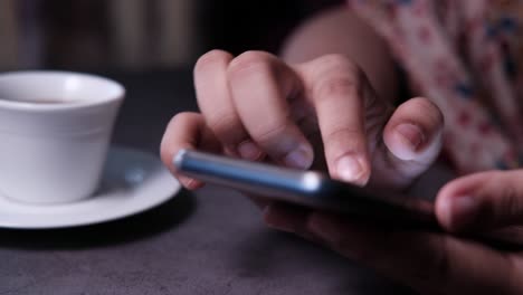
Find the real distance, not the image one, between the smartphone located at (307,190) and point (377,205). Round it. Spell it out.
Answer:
Three centimetres.
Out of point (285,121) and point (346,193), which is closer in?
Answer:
Point (346,193).
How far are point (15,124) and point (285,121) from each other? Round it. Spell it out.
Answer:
Fifteen centimetres.
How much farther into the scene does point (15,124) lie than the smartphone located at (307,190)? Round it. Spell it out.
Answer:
Sixteen centimetres.
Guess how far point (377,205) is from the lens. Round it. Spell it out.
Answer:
Thirty-four centimetres.
